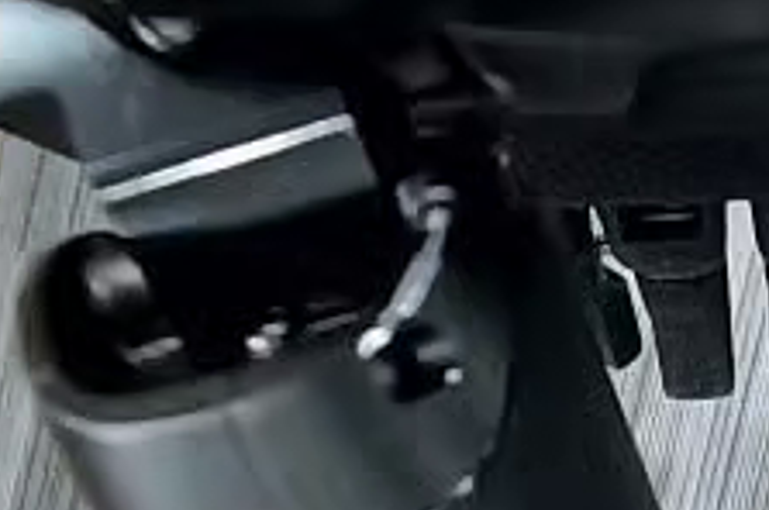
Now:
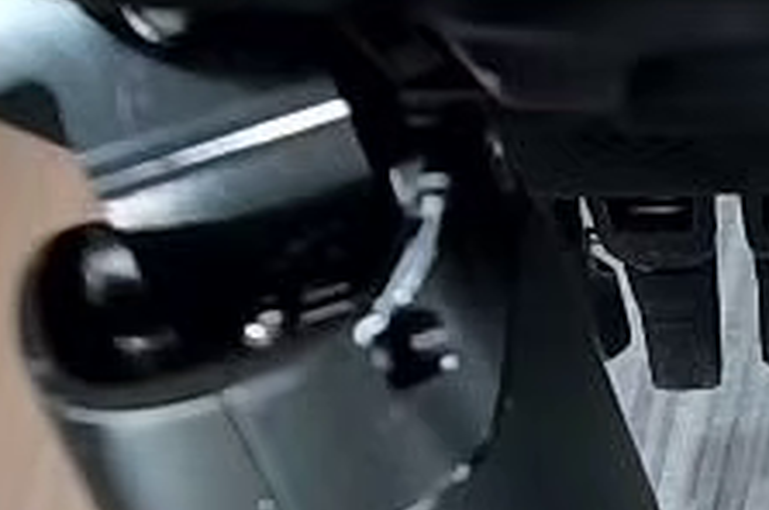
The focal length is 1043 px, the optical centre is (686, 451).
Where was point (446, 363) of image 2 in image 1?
moved
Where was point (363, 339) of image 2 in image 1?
moved
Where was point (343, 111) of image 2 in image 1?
moved
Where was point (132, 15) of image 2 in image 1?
on the gripper
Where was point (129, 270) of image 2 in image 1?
on the gripper
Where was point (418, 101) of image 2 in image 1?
on the gripper
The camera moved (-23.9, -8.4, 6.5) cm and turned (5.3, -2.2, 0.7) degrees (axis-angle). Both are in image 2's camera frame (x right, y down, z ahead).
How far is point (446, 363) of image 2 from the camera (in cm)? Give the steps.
Match in image 1: it moved, so can't triangulate
Estimated depth ≈ 6.3 cm
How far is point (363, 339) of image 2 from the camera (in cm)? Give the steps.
Match in image 1: it moved, so can't triangulate
Estimated depth ≈ 6.0 cm
